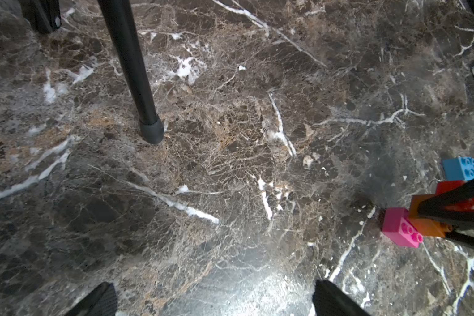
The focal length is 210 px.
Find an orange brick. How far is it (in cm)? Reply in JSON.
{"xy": [428, 227], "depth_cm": 22.5}
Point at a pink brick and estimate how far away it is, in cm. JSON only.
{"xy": [399, 231], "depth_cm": 23.3}
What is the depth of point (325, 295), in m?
0.086
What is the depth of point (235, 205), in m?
0.196
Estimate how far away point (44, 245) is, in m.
0.145
